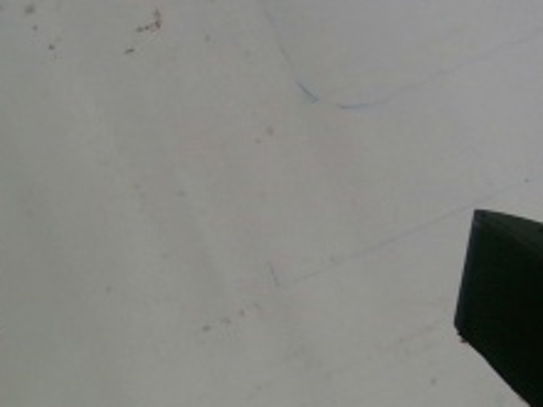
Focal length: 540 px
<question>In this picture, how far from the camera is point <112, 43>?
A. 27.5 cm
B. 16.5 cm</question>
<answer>A. 27.5 cm</answer>
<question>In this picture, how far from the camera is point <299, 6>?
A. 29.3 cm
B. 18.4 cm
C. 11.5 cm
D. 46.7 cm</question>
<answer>A. 29.3 cm</answer>
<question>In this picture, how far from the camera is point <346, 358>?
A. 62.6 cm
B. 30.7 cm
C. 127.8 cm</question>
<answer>B. 30.7 cm</answer>
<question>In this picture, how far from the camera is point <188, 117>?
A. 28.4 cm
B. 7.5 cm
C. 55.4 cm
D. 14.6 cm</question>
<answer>A. 28.4 cm</answer>
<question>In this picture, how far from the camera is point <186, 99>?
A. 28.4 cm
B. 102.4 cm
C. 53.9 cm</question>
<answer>A. 28.4 cm</answer>
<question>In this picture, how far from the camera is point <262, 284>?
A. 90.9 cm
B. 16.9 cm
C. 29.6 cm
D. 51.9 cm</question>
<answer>C. 29.6 cm</answer>
